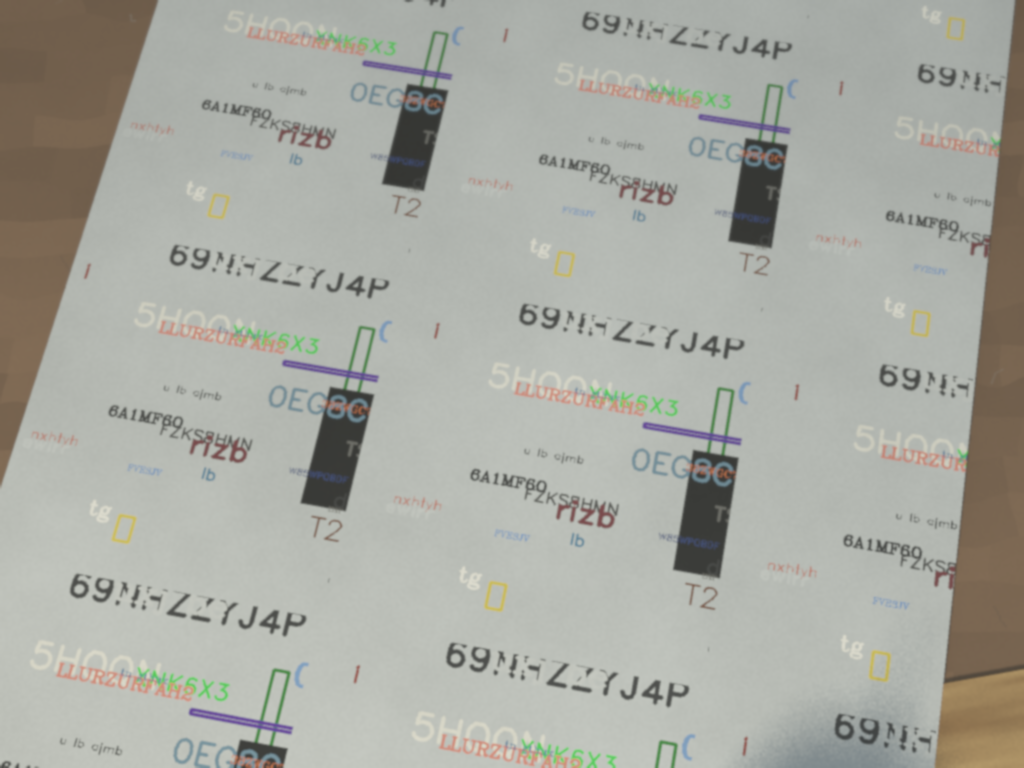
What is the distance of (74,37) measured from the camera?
504mm

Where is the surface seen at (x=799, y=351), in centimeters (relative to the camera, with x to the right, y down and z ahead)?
(6.6, -0.7, 46.5)

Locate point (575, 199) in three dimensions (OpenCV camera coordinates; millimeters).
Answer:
(15, -44, 482)

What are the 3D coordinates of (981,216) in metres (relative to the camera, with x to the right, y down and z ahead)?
(0.111, -0.040, 0.480)

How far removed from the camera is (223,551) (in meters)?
0.444

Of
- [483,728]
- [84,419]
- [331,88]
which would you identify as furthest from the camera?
[331,88]

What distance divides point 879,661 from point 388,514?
4.37 inches

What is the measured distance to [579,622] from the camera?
437mm

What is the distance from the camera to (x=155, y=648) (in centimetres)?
43.5

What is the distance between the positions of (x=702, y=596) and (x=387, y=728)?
2.89 inches

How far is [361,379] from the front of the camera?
1.516 feet

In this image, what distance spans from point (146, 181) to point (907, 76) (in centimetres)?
18.6

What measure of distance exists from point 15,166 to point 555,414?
145 mm

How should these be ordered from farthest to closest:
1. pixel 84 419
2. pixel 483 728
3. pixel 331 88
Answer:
1. pixel 331 88
2. pixel 84 419
3. pixel 483 728

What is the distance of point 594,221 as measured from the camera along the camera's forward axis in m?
0.479

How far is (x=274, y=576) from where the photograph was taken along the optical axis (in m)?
0.442

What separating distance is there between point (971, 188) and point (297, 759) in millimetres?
207

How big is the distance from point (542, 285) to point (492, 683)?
0.096 meters

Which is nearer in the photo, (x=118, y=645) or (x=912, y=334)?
(x=118, y=645)

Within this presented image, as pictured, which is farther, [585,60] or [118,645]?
[585,60]

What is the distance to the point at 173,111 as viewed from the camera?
1.618 feet

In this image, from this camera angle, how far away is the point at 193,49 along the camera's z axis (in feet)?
1.643
